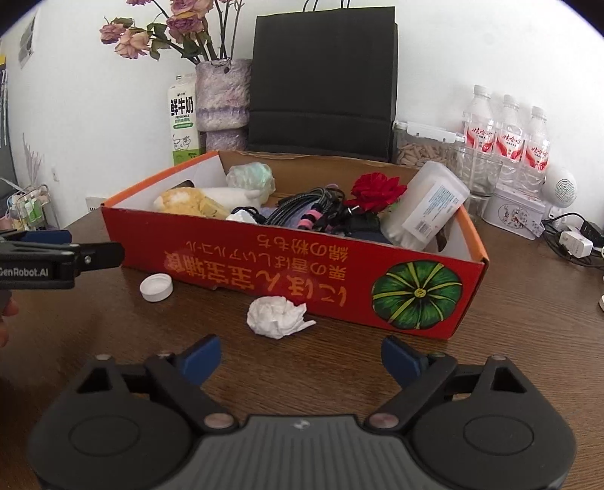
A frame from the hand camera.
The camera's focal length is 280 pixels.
Would the crumpled white tissue lead if the crumpled white tissue and the seed jar got reeled in toward the camera together? -> yes
Towing the seed jar and the crumpled white tissue away from the lens together, is the seed jar the trailing one? -> no
In the image, which direction should the white bottle cap at pixel (156, 287) be nudged to increase its distance from the seed jar, right or left? -> left
Of the white bottle cap at pixel (156, 287) or the crumpled white tissue, which one would someone be wrong to call the one on the left in this photo? -> the crumpled white tissue
After releasing the crumpled white tissue, which way in the camera image should the wrist move to get to the seed jar, right or left? -> right
